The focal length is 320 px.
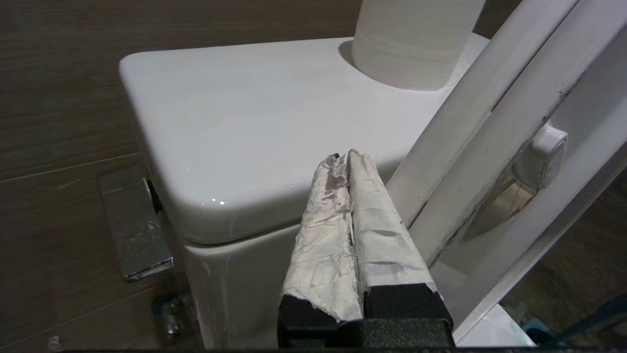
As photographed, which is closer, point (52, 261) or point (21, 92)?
point (21, 92)

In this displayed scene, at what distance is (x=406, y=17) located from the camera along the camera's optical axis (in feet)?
0.788

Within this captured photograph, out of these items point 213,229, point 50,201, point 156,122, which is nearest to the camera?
point 213,229

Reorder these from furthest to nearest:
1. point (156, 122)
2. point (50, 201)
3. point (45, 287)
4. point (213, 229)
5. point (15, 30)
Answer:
point (45, 287), point (50, 201), point (15, 30), point (156, 122), point (213, 229)

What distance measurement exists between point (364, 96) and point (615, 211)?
1302 millimetres

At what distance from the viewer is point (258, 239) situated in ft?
0.559

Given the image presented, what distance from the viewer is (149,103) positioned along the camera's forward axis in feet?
0.657

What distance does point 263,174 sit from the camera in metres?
0.166

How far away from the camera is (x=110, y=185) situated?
20.7 cm

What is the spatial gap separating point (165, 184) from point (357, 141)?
0.114 m

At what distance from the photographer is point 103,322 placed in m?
0.580

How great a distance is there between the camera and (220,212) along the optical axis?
0.150 meters

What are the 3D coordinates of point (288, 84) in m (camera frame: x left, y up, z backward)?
(0.021, 0.075, -0.245)

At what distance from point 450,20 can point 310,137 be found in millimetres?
144

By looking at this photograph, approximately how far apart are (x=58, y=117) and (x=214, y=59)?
0.673 feet

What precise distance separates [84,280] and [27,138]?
264 millimetres

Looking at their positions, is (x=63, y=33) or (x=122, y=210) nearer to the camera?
(x=122, y=210)

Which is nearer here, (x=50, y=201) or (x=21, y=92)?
(x=21, y=92)

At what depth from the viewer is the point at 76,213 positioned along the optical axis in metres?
0.412

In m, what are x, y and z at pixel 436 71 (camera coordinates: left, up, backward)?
(-0.102, 0.092, -0.264)

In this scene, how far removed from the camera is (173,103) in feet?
0.668

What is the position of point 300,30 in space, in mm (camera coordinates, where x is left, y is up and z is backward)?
(20, 205, -428)

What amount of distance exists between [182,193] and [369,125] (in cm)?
12.7
